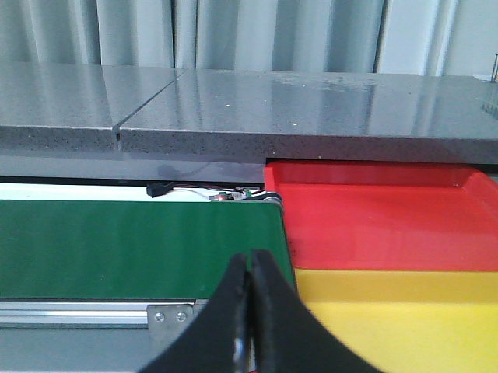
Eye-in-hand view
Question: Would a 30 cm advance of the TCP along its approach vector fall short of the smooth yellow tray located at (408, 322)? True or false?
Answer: False.

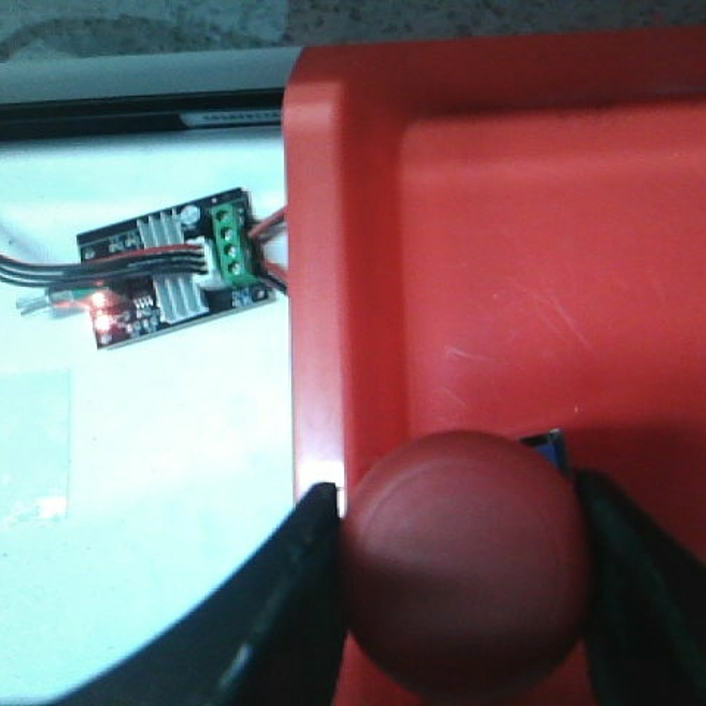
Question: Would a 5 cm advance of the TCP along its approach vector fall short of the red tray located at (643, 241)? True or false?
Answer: True.

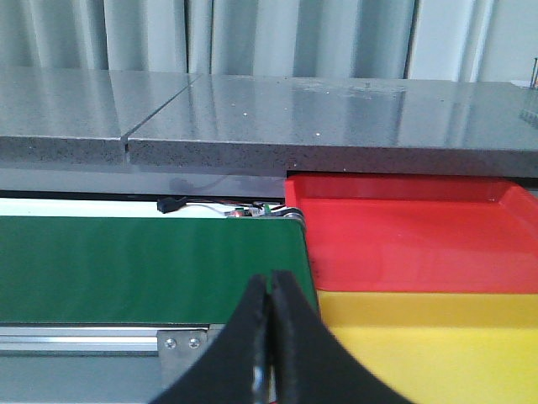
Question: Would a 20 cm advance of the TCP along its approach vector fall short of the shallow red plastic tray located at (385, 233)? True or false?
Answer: True.

